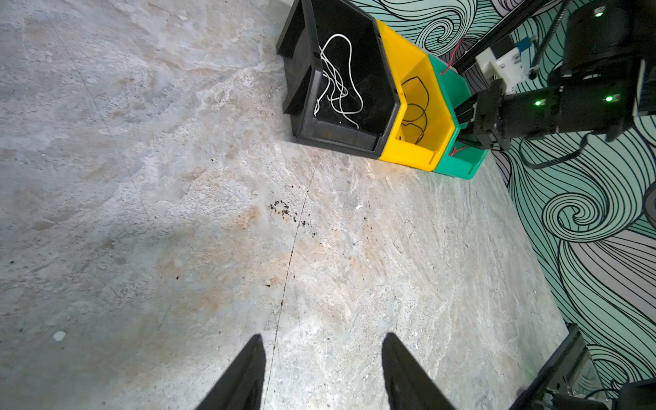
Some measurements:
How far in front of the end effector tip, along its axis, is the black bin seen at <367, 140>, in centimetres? Around 23.2 centimetres.
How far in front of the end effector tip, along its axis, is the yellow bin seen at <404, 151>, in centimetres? Around 26.4 centimetres.
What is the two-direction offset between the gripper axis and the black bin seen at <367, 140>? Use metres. 0.059 metres to the right, then 0.032 metres up.
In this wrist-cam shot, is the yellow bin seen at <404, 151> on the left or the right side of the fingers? Right.
